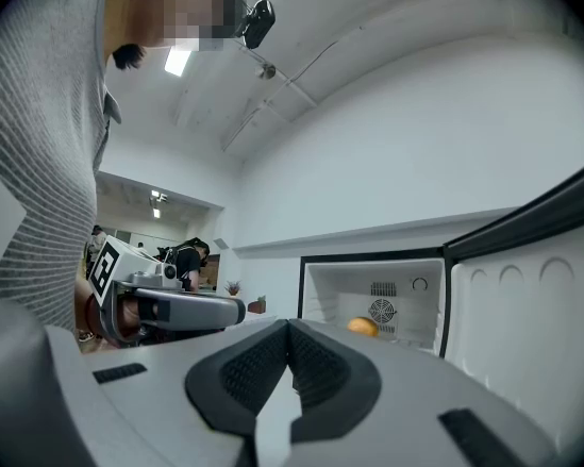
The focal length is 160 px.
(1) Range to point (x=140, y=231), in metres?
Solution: About 3.31m from the camera.
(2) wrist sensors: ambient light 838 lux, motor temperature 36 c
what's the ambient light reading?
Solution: 838 lux
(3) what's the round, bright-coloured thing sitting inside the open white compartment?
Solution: it looks like an orange.
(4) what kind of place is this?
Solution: an indoor room with white walls
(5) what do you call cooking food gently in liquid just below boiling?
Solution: simmering
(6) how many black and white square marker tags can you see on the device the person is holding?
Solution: just one
